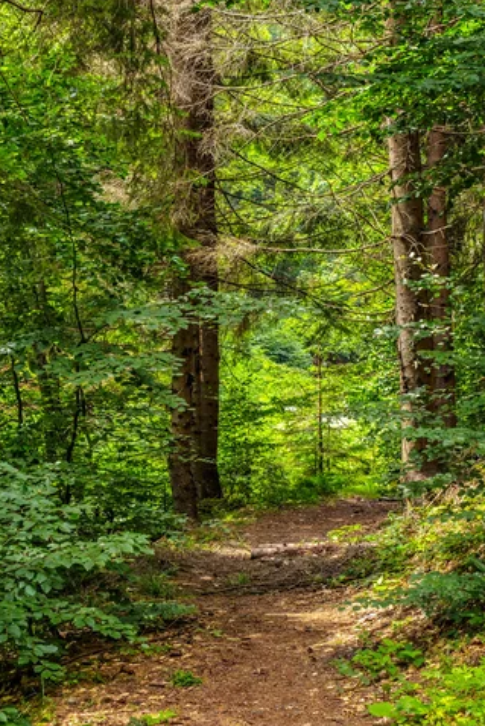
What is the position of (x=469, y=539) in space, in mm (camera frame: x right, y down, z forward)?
(1772, 1384, 5767)

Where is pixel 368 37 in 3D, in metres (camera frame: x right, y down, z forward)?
(1.57, -4.05, 9.03)

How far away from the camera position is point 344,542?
9259 mm

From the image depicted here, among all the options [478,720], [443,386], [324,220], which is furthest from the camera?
[324,220]

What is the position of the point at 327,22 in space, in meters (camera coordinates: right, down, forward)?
(0.97, -3.88, 8.26)

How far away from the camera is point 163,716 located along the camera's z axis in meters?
4.41

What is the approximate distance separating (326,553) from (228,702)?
13.8ft

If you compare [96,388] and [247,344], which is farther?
[247,344]

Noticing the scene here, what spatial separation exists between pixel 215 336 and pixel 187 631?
6.63m

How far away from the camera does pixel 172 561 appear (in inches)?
320

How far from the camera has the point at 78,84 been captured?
6.21 metres

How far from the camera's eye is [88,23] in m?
5.19

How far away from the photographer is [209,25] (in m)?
10.1

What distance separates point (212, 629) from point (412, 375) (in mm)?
3280

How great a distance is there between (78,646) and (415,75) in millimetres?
4809

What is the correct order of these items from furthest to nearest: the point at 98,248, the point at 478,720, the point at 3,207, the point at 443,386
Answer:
the point at 443,386, the point at 98,248, the point at 3,207, the point at 478,720

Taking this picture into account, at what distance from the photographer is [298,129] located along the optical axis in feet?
35.1

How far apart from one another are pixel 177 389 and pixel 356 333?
2790 mm

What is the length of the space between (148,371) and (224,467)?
27.0 feet

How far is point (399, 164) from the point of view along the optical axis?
7690 millimetres

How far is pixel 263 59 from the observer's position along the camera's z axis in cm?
1075

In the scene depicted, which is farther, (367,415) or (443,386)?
(443,386)
